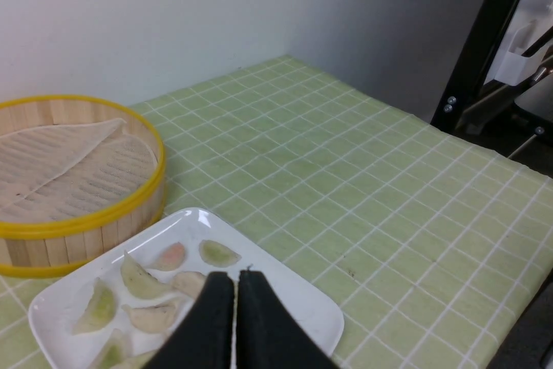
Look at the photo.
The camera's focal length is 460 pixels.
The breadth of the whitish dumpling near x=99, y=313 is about 0.028m.
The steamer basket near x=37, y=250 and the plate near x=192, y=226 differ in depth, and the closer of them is the steamer basket.
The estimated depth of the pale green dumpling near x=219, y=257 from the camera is 0.520m.
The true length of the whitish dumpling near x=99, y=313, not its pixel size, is 0.045m.
